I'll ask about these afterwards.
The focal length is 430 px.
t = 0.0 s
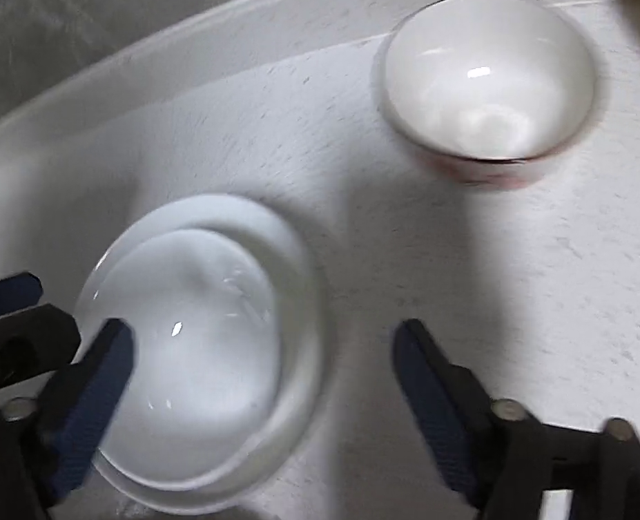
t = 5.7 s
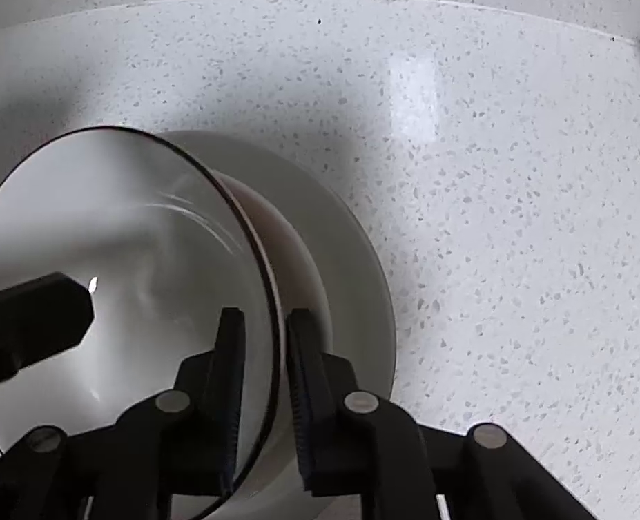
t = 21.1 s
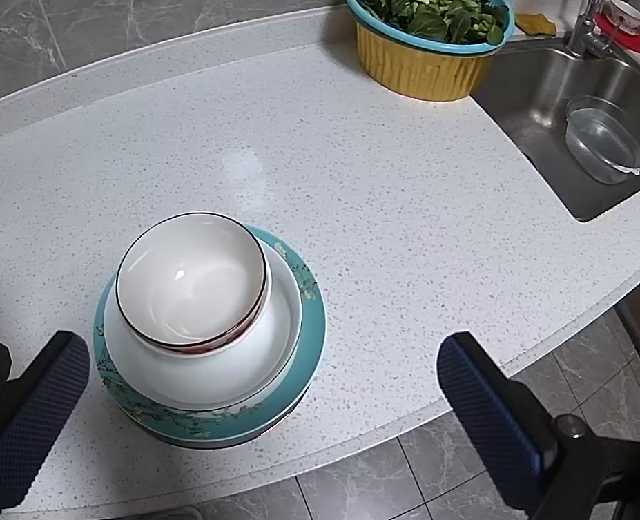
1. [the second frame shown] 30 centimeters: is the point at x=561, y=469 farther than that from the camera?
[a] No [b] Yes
a
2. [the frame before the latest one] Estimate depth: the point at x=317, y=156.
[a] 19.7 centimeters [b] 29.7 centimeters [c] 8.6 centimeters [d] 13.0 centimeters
a
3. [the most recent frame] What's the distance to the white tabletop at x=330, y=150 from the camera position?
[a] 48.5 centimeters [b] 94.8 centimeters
a
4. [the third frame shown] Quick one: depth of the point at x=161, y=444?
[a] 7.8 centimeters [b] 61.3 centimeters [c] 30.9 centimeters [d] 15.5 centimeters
c
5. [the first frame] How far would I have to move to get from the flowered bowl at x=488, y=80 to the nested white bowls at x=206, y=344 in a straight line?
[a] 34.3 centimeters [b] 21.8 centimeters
b
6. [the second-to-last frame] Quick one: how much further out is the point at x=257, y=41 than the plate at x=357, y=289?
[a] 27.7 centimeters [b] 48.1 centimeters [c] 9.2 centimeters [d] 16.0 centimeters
c
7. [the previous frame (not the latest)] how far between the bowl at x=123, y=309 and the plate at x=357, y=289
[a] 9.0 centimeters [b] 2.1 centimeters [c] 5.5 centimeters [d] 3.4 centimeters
a
